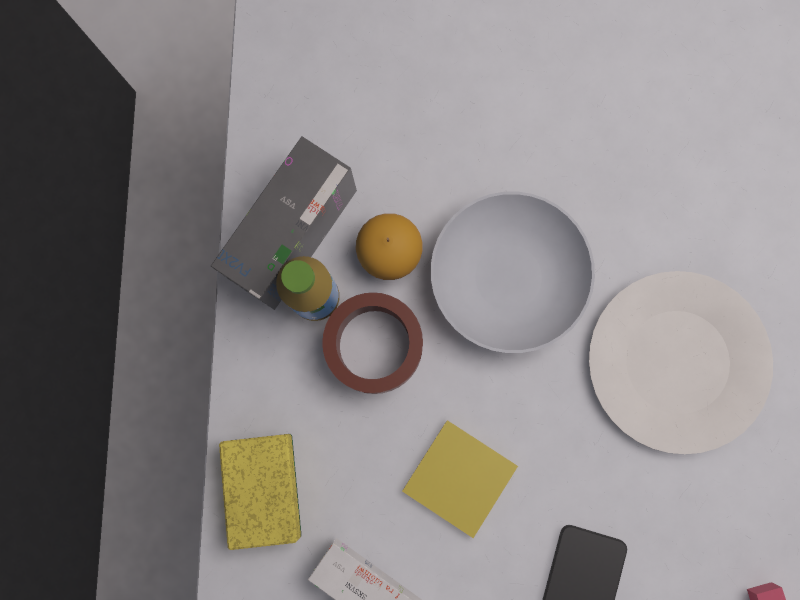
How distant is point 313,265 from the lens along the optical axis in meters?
0.85

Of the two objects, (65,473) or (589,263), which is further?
(65,473)

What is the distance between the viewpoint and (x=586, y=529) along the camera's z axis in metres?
0.93

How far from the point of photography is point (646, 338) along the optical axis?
95.0 centimetres

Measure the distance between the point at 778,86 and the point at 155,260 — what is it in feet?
3.77

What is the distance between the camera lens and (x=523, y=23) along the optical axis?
39.44 inches

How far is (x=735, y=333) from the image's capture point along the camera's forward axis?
37.14 inches

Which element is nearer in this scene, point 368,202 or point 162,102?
point 368,202

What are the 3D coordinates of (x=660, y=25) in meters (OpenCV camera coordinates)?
(0.295, -0.311, 0.999)

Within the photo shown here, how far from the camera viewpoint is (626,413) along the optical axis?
932mm

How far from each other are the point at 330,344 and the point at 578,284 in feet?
0.89

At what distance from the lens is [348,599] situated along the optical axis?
88.7cm

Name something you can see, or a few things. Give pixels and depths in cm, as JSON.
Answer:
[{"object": "tile", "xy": [460, 479], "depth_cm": 92.9}, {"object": "sponge", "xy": [260, 491], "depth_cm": 90.3}]

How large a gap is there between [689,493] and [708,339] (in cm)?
16.5

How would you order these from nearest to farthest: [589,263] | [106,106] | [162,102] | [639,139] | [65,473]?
[589,263]
[639,139]
[65,473]
[106,106]
[162,102]

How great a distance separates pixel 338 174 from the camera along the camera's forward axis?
0.89m

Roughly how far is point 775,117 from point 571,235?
276 millimetres

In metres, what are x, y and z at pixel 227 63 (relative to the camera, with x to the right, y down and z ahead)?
(-0.340, -0.467, 1.738)
